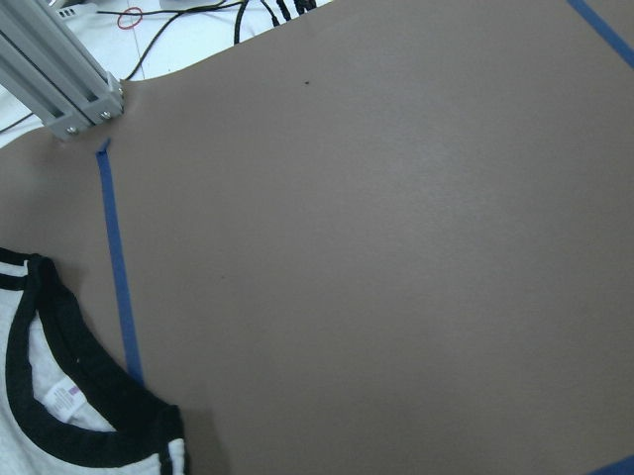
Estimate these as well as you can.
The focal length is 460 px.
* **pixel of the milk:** Not found.
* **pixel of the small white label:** [64, 397]
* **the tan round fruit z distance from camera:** Not in this picture.
